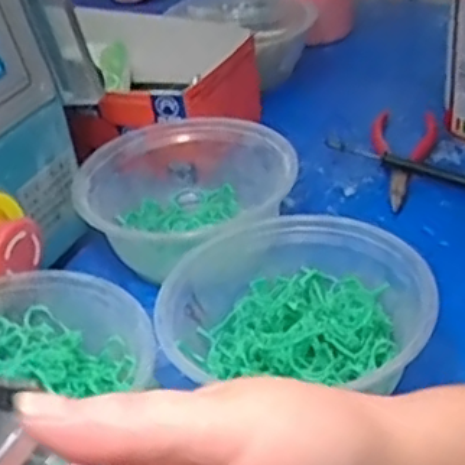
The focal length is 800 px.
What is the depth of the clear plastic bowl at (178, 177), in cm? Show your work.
Edge pixels: (106, 238), (282, 135)
True size parallel to the image plane ~ 13.3 cm
Size in pixels = sqrt((282 - 106)**2 + (238 - 135)**2) = 204 px
Distance = focal length * true size / size in pixels = 800 * 13.3 / 204 = 52.2 cm
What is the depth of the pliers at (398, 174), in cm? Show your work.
Edge pixels: (430, 112), (395, 213)
True size parallel to the image plane ~ 8.3 cm
Size in pixels = sqrt((430 - 395)**2 + (213 - 112)**2) = 107 px
Distance = focal length * true size / size in pixels = 800 * 8.3 / 107 = 62.1 cm
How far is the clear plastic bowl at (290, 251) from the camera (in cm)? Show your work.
Edge pixels: (157, 295), (439, 311)
True size parallel to the image plane ~ 14.6 cm
Size in pixels = sqrt((439 - 157)**2 + (311 - 295)**2) = 282 px
Distance = focal length * true size / size in pixels = 800 * 14.6 / 282 = 41.4 cm
